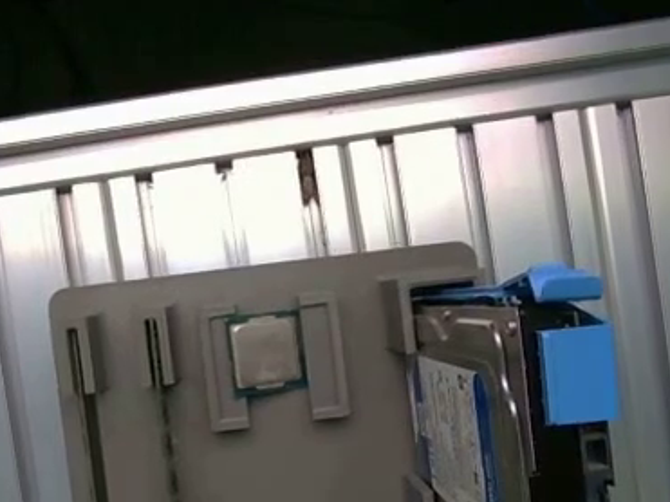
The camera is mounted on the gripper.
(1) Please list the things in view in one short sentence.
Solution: A grey fixture holding a processor chip and a hard drive with blue plastic parts is on a grooved metal surface.
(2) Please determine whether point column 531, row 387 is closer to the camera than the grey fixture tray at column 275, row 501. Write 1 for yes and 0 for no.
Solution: 1
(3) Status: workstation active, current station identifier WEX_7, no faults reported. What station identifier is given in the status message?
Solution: The identifier is WEX_7.
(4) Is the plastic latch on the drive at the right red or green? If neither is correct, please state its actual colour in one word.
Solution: Blue
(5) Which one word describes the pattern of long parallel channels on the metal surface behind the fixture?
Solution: Grooved
